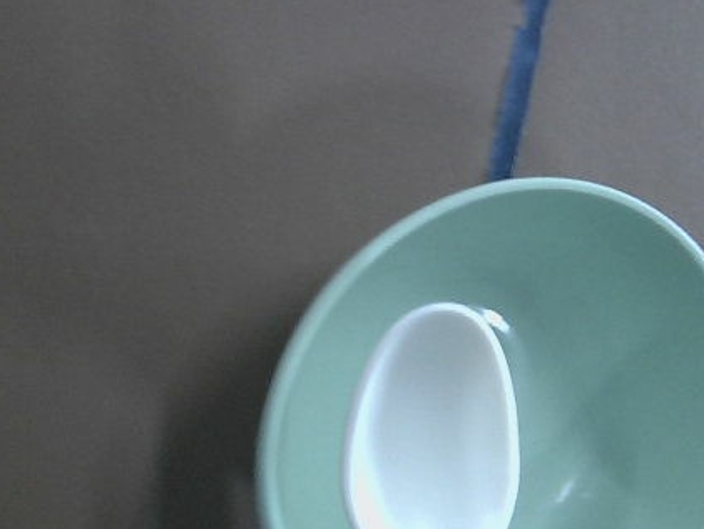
Is the camera closer to the spot at pixel (x=295, y=362) than to the spot at pixel (x=208, y=235)?
yes
Please tell me the depth of the spot at pixel (x=443, y=389) as seen from the camera.
Around 15.0 cm.
What depth does the camera see the spot at pixel (x=0, y=256) at?
Somewhere near 21.3 cm.
Please estimate how far the spot at pixel (x=0, y=256) lies from the spot at pixel (x=619, y=149).
Just about 18.9 cm.
Which is nearer to us in this shot, the spot at pixel (x=619, y=149) or the spot at pixel (x=82, y=104)?
It looks like the spot at pixel (x=82, y=104) is nearer.
